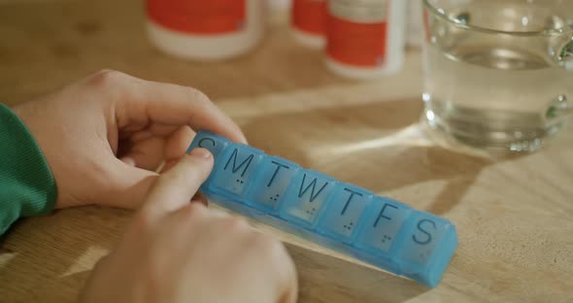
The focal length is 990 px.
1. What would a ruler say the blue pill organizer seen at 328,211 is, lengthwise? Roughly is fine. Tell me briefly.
Estimated 148mm.
